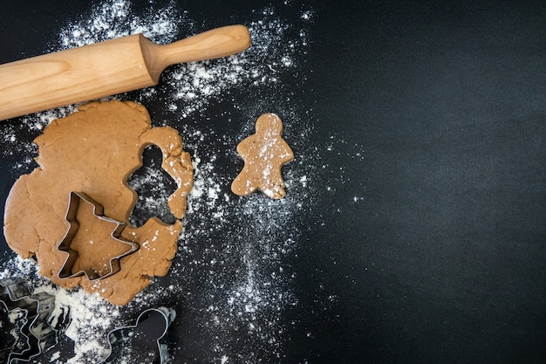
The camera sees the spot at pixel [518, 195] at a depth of 70.2 cm.
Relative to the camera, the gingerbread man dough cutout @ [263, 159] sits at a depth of 71.2 cm.
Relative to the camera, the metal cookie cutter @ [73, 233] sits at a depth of 71.7 cm.
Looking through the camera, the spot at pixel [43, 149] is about 73.2 cm away.
